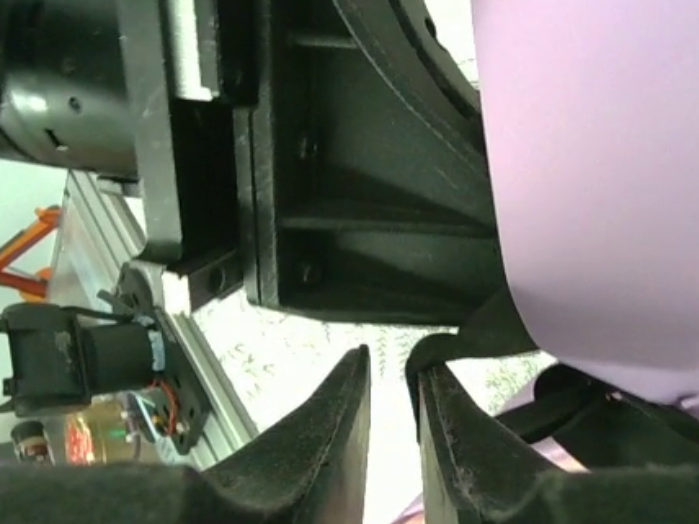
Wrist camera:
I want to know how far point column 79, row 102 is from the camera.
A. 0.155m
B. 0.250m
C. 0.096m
A. 0.155m
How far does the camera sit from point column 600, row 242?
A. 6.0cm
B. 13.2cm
B. 13.2cm
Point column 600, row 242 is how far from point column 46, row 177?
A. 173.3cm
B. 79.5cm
B. 79.5cm
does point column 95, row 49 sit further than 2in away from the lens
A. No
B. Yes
B. Yes
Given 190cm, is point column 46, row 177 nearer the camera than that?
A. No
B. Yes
B. Yes
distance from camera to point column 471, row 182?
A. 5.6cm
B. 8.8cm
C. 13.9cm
C. 13.9cm
